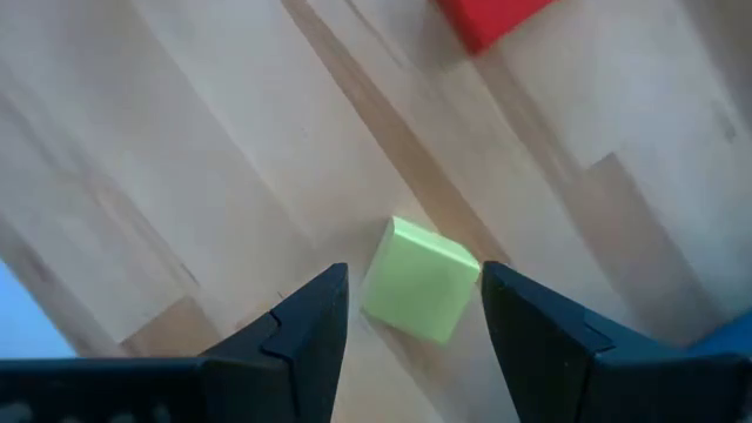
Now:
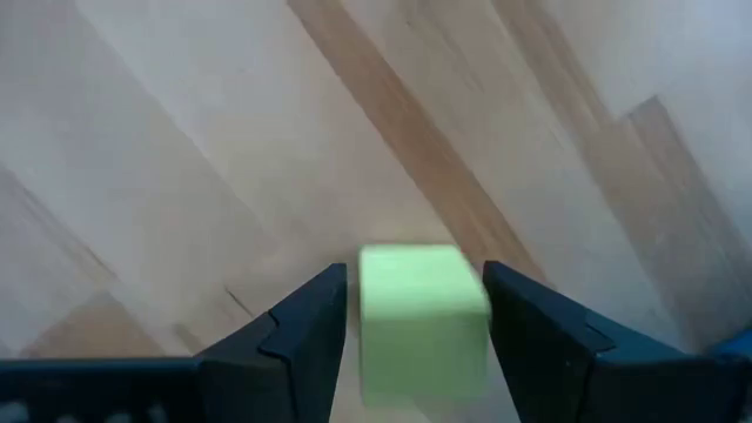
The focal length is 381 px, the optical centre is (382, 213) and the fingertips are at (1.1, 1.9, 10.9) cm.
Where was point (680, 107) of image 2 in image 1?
[634, 161]
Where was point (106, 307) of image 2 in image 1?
[189, 309]
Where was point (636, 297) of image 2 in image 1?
[608, 305]
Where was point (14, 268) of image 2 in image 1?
[124, 275]
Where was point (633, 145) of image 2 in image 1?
[599, 187]
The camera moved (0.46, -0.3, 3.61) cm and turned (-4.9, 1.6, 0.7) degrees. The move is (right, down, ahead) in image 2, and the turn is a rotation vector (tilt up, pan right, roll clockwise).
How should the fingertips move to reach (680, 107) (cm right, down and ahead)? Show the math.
In image 1: (634, 161)
Lens distortion: small
Corrected for the turn = (634, 161) rotated by (4.9, -1.6, -0.7) degrees = (622, 126)
Disparity in x = 622 - 680 = -58 px
Pixels from centre = 622 - 382 = 240 px
Depth = (focal length * move right - pixels from centre * move ahead) / disparity = (381 * 0.46 - 240 * 3.61) / (-58) = (175.26 - 866.4) / (-58) = -691.14 / (-58) = 11.9 cm
Right of the camera = (x - centre x) * depth / focal length = (680 - 382) * 11.9 / 381 = 9.3 cm
Down from the camera = (y - centre y) * depth / focal length = (107 - 213) * 11.9 / 381 = -3.3 cm
Offset = (right, down, depth) - fingertips = (9.3, -3.3, 11.9) - (1.1, 1.9, 10.9) = (8.2, -5.2, 1.0) cm
Between the fingers? no
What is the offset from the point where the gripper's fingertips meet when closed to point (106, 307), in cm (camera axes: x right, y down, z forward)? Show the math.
In image 1: (189, 309)
Lens distortion: small
Corrected for the turn = (189, 309) rotated by (4.9, -1.6, -0.7) degrees = (180, 279)
Disparity in x = 180 - 106 = 74 px
Pixels from centre = 180 - 382 = -202 px
Depth = (focal length * move right - pixels from centre * move ahead) / disparity = (381 * 0.46 - (-202) * 3.61) / 74 = (175.26 - (-729.22)) / 74 = 904.48 / 74 = 12.2 cm
Right of the camera ≈ -9.0 cm
Down from the camera ≈ 3.1 cm
Offset = (right, down, depth) - fingertips = (-9.0, 3.1, 12.2) - (1.1, 1.9, 10.9) = (-10.1, 1.2, 1.3) cm
Between the fingers? no
